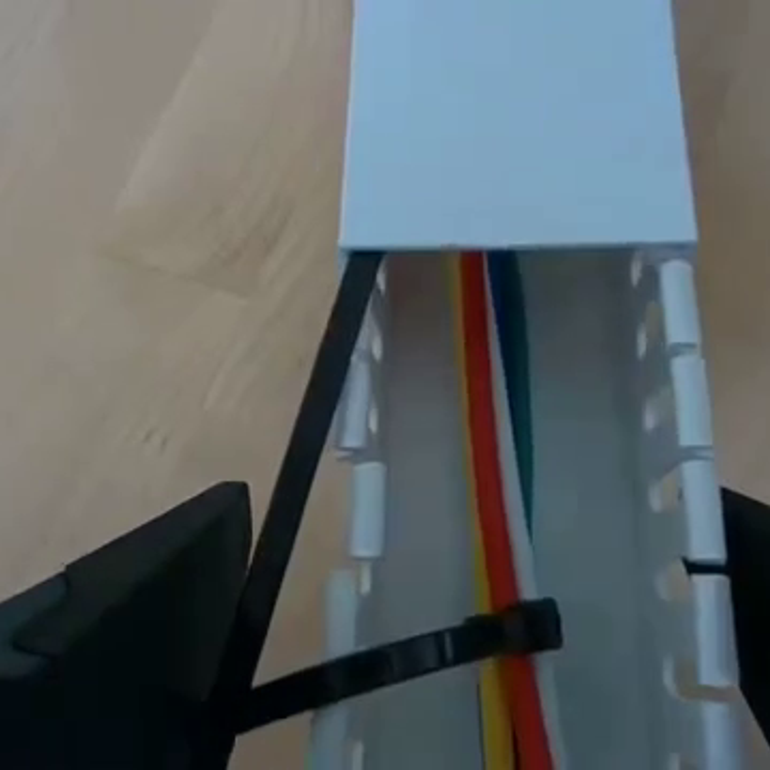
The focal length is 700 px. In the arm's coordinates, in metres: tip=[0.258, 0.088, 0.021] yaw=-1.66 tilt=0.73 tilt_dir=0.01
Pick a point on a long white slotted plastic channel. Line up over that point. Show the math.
Long white slotted plastic channel: at (627, 490)
Going straight down, the gripper lands at: (476, 525)
Gap right in the picture ≈ 0.027 m
Gap up in the picture ≈ 0.007 m
Picture right, in the arm's axes = (cos(yaw), sin(yaw)) = (cos(-1.66), sin(-1.66)) = (-0.089, -0.996)
Picture up, in the arm's axes = (-sin(yaw), cos(yaw)) = (0.996, -0.089)
Move = gap right × picture right + gap up × picture up = 0.027 × (-0.089, -0.996) + 0.007 × (0.996, -0.089) = (0.005, -0.028) m
Goal = tip + move = (0.258, 0.088) + (0.005, -0.028) = (0.263, 0.060) m
Distance to move = √(0.005² + (-0.028)²) = 0.028 m
Lined up before moving (within 0.02 m)? 0.028 ≥ 0.02, so no
